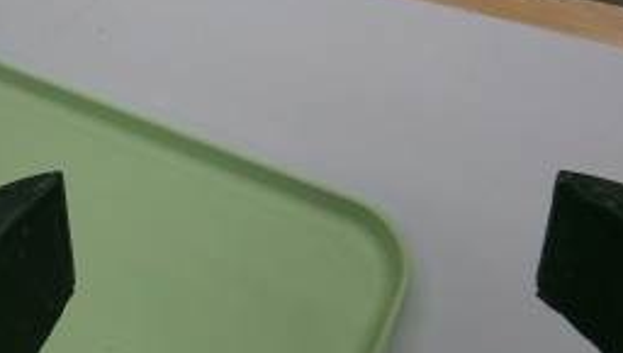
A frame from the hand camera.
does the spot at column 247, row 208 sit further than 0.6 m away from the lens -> no
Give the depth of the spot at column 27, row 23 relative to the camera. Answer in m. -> That's 0.335 m.
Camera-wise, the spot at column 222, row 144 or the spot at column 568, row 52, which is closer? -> The spot at column 222, row 144, by the look of it.
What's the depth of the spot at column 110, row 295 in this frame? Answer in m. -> 0.208 m, roughly.
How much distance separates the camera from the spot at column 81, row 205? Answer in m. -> Somewhere near 0.237 m.
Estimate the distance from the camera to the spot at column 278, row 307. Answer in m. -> It's roughly 0.210 m from the lens.
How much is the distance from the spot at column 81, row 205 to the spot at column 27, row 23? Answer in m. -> approx 0.175 m
